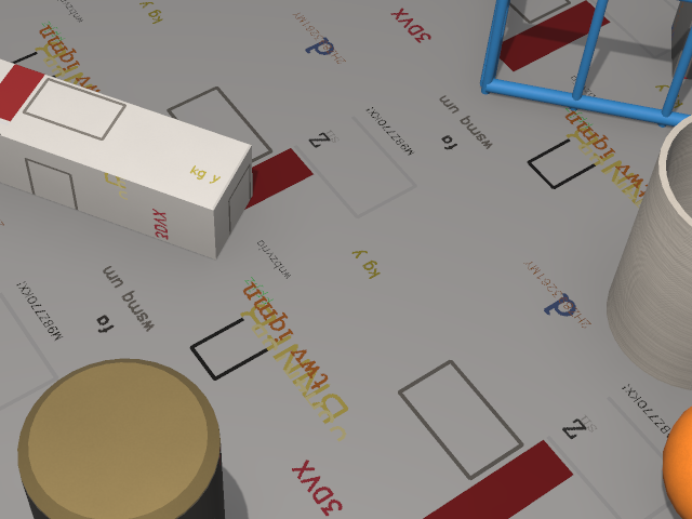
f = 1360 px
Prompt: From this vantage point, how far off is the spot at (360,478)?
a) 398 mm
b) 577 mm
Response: b)

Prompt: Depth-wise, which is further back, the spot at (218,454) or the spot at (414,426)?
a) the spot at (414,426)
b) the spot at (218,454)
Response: a)

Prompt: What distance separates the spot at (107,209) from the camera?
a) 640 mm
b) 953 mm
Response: a)

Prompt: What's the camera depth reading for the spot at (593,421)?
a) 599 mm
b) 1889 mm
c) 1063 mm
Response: a)

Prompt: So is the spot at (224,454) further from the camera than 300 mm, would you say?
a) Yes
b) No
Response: a)

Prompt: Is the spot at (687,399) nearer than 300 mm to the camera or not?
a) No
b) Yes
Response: a)

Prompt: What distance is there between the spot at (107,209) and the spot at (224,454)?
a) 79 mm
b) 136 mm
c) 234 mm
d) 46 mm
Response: b)

